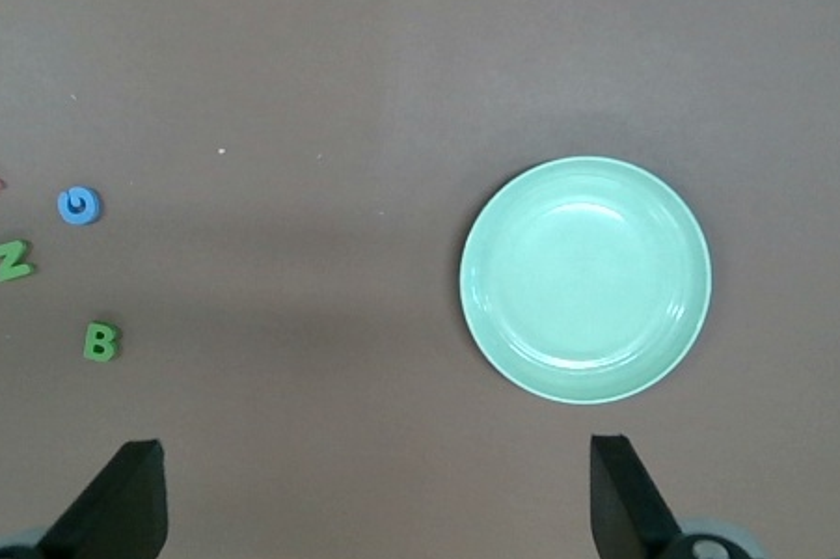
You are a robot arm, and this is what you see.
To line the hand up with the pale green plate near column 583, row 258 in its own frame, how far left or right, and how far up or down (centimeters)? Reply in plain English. It's 14.3 centimeters right and 4.7 centimeters down.
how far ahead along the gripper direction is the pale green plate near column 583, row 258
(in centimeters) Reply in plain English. I'd say 41.9 centimeters.
